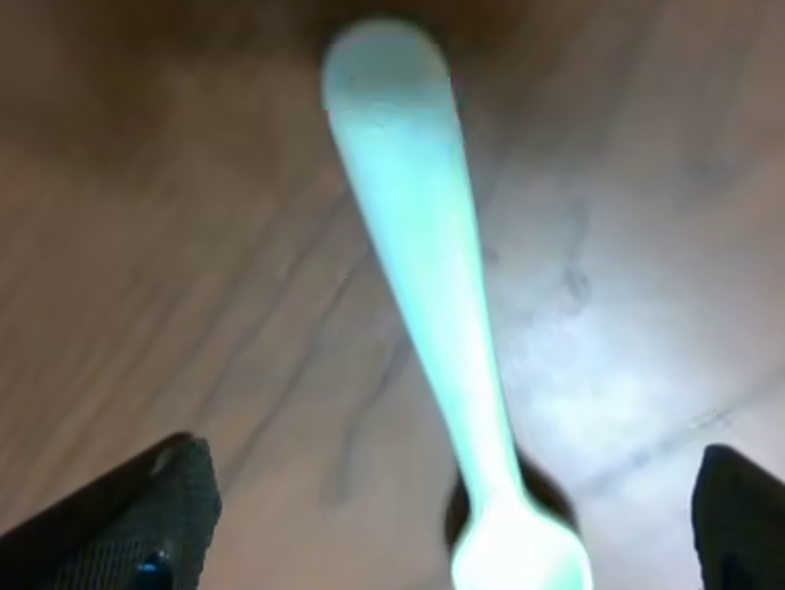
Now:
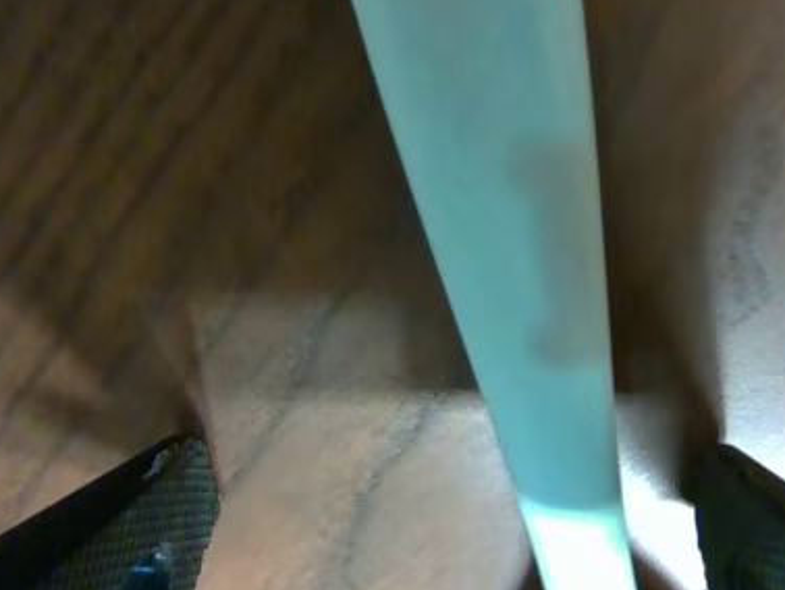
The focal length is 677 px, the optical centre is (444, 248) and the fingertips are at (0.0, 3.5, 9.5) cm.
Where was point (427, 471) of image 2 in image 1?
[393, 409]
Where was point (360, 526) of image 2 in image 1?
[350, 450]
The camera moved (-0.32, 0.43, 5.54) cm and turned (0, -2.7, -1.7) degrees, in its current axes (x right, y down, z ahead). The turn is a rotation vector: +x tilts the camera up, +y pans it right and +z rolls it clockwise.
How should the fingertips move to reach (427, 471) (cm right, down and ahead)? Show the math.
Same point in image 1: (393, 409)
Lens distortion: small
Corrected for the turn = (393, 409) rotated by (0, 2.7, 1.7) degrees = (420, 407)
Parallax in y = 407 − 471 = -64 px
Pixels from centre = 407 − 248 = 159 px
Depth = (focal length × move down − pixels from centre × move ahead) ÷ parallax = (677 × 0.43 − 159 × 5.54) ÷ (-64) = (291.11 − 880.86) ÷ (-64) = -589.75 ÷ (-64) = 9.2 cm
Right of the camera = (x − centre x) × depth ÷ focal length = (427 − 444) × 9.2 ÷ 677 = -0.2 cm
Down from the camera = (y − centre y) × depth ÷ focal length = (471 − 248) × 9.2 ÷ 677 = 3.0 cm
From the fingertips = (right, down, depth) − fingertips = (-0.2, 3.0, 9.2) − (0.0, 3.5, 9.5) = (-0.2, -0.5, -0.3) cm
Would the fingertips close on that exact spot? yes
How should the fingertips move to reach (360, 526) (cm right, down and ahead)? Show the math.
Same point in image 1: (350, 450)
Lens distortion: small
Corrected for the turn = (350, 450) rotated by (0, 2.7, 1.7) degrees = (376, 446)
Parallax in y = 446 − 526 = -80 px
Pixels from centre = 446 − 248 = 198 px
Depth = (focal length × move down − pixels from centre × move ahead) ÷ parallax = (677 × 0.43 − 198 × 5.54) ÷ (-80) = (291.11 − 1096.92) ÷ (-80) = -805.81 ÷ (-80) = 10.1 cm
Right of the camera = (x − centre x) × depth ÷ focal length = (360 − 444) × 10.1 ÷ 677 = -1.3 cm
Down from the camera = (y − centre y) × depth ÷ focal length = (526 − 248) × 10.1 ÷ 677 = 4.1 cm
From the fingertips = (right, down, depth) − fingertips = (-1.3, 4.1, 10.1) − (0.0, 3.5, 9.5) = (-1.3, 0.6, 0.6) cm
Would the fingertips close on that exact spot? yes
